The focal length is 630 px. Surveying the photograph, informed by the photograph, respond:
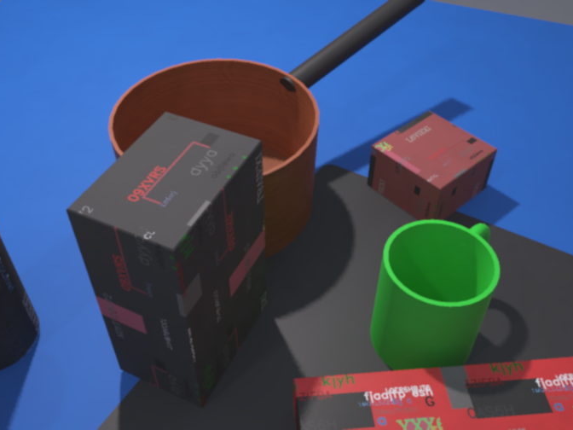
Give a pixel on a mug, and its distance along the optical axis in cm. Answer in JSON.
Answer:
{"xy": [436, 276], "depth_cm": 47.5}

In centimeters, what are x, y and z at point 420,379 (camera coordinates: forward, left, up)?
(40.5, -8.5, -10.4)

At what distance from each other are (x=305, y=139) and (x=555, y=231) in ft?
0.76

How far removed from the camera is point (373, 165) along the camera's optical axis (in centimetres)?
57.1

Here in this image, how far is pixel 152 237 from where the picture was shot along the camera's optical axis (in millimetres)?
322

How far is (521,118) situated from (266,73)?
0.28 m

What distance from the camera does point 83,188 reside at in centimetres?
59.1

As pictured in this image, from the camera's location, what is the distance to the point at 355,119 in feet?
2.19

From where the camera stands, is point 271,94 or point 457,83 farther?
point 457,83

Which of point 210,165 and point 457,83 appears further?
point 457,83

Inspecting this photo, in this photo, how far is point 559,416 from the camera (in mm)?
388

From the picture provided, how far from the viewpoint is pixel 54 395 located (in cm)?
44.0

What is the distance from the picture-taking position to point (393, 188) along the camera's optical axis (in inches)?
22.26

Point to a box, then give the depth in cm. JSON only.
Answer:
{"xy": [177, 252], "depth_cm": 32.1}

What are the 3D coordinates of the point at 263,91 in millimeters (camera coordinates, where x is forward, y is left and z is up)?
(581, 22, 113)

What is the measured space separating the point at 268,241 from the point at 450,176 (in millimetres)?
161

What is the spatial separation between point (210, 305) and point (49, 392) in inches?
5.93

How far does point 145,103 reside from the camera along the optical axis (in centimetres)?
55.8
